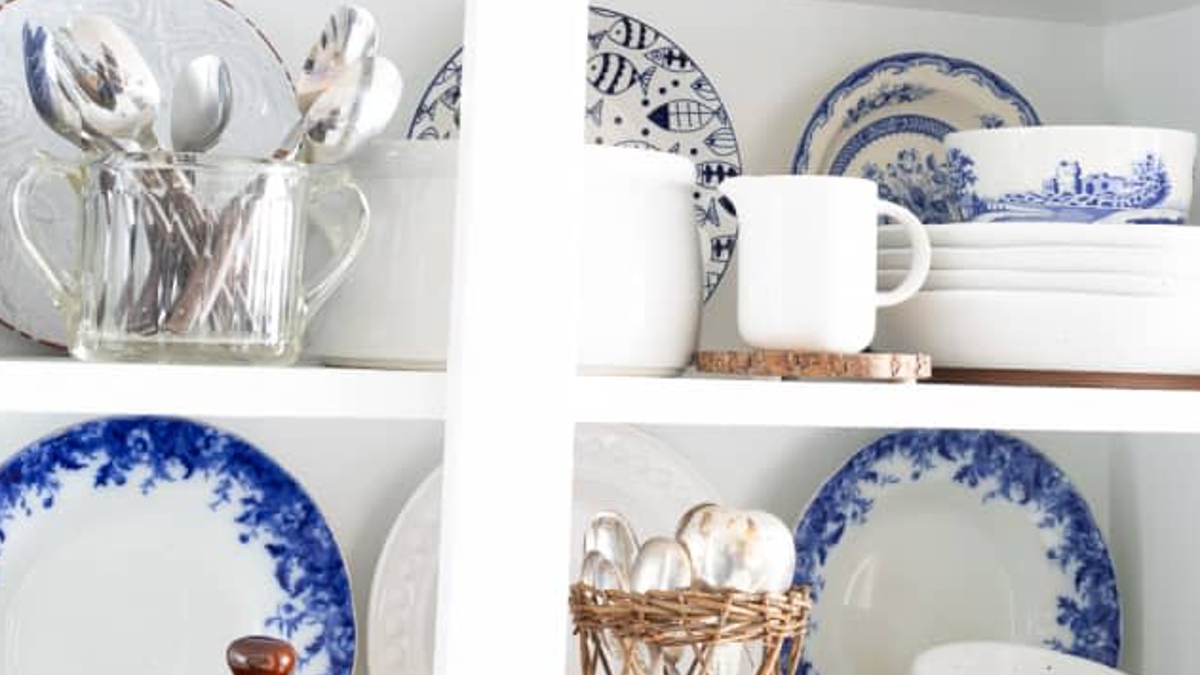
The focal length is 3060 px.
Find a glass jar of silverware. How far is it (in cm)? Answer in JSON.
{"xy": [194, 202], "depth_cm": 158.8}
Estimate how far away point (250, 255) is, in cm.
159.5
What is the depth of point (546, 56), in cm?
158.0
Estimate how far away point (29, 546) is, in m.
1.760
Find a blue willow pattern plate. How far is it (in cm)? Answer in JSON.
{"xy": [109, 609], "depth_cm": 176.3}
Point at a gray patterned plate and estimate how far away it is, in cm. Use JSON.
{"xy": [18, 132], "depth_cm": 177.9}
